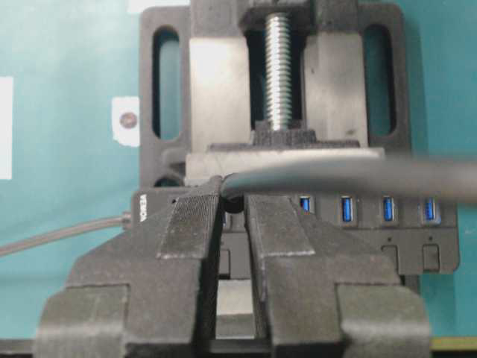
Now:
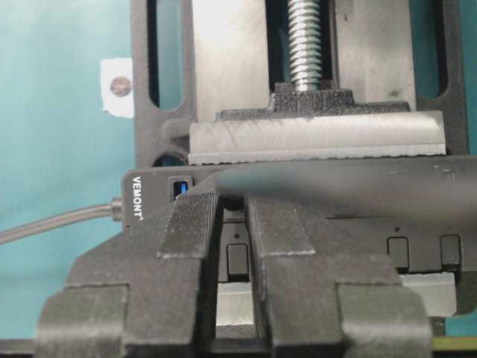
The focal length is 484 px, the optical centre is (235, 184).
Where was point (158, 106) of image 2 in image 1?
[159, 137]
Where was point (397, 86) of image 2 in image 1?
[353, 126]
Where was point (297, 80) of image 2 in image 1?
[272, 121]
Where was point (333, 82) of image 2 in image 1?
[302, 122]
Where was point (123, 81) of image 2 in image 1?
[130, 116]
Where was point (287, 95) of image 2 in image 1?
[263, 133]
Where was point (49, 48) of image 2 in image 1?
[70, 87]
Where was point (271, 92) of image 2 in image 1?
[252, 129]
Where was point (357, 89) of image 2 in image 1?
[320, 129]
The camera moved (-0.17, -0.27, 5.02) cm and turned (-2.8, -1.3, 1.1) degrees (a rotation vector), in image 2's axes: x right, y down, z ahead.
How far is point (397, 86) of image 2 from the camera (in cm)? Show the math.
In image 1: (353, 126)
Lens distortion: small
Without the rotation = (353, 126) rotated by (2.8, 1.3, -1.1) degrees = (364, 99)
Disparity in x = 364 - 397 = -33 px
Pixels from centre = 364 - 235 = 129 px
Depth = (focal length * move right - pixels from centre * move ahead) / disparity = (484 * (-0.17) - 129 * 5.02) / (-33) = (-82.28 - 647.58) / (-33) = -729.86 / (-33) = 22.1 cm
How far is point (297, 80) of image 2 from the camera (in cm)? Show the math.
In image 1: (272, 121)
Lens distortion: small
Without the rotation = (272, 121) rotated by (2.8, 1.3, -1.1) degrees = (282, 96)
Disparity in y = 96 - 80 = 16 px
Pixels from centre = 96 - 184 = -88 px
Depth = (focal length * move down - pixels from centre * move ahead) / disparity = (484 * (-0.27) - (-88) * 5.02) / 16 = (-130.68 - (-441.76)) / 16 = 311.08 / 16 = 19.4 cm
